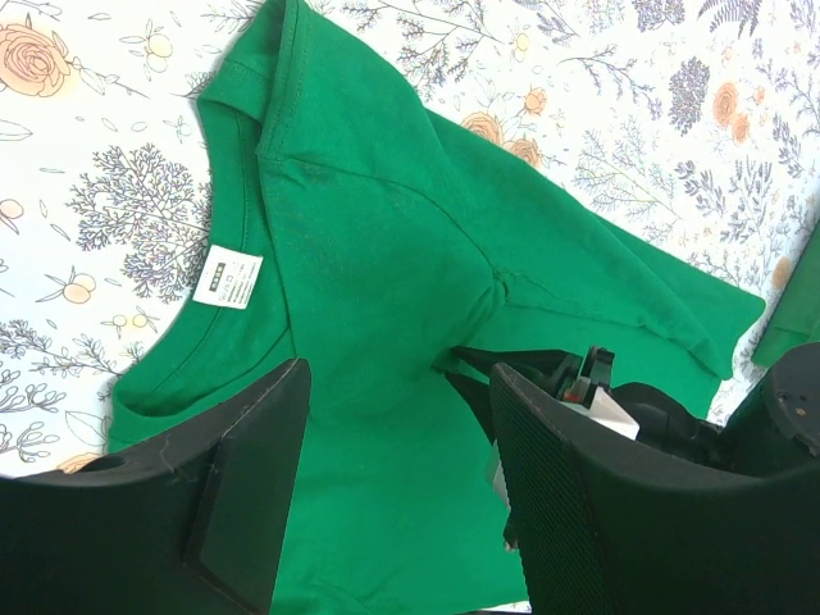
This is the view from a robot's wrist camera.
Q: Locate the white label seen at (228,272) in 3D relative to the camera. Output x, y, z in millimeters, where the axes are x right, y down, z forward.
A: -89, -21, 261
